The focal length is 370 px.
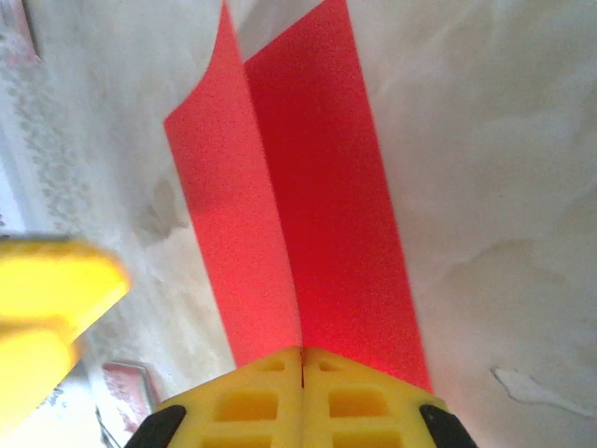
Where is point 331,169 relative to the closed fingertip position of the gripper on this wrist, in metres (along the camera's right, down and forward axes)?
(0.008, -0.050, 0.000)

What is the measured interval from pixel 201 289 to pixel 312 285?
0.261 feet

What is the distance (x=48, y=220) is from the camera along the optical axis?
467 millimetres

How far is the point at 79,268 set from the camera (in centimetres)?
14.7

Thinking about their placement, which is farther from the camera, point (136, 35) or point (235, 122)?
point (136, 35)

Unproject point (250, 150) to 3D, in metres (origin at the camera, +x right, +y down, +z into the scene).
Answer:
(-0.015, -0.024, 0.116)

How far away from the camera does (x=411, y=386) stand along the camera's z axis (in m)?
0.069

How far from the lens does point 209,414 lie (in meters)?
0.062

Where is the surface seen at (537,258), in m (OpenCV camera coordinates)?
(0.042, 0.005, 0.064)

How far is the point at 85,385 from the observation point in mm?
634

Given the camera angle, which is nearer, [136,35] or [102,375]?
[136,35]

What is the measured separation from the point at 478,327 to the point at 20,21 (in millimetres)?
354

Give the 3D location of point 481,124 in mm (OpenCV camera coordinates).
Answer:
(33, -19, 65)

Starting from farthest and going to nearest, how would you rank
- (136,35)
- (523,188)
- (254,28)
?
(136,35)
(254,28)
(523,188)

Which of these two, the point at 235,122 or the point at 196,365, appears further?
the point at 196,365

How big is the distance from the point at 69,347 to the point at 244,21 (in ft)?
0.347

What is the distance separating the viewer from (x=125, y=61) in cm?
16.8

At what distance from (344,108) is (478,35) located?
32 mm

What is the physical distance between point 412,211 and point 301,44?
1.94 inches

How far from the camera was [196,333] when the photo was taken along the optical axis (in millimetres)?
193

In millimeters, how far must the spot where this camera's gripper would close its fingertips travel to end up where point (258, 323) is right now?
51

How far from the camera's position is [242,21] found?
104 millimetres

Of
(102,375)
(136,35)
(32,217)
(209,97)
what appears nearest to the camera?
(209,97)

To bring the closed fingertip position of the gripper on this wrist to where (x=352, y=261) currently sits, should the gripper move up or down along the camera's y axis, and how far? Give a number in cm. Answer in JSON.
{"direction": "up", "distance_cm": 2.6}

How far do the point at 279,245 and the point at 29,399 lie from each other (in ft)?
0.261

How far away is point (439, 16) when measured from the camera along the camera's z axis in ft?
0.215

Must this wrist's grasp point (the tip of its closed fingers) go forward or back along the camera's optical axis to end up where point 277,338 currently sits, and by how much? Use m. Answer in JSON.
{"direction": "forward", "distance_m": 0.041}
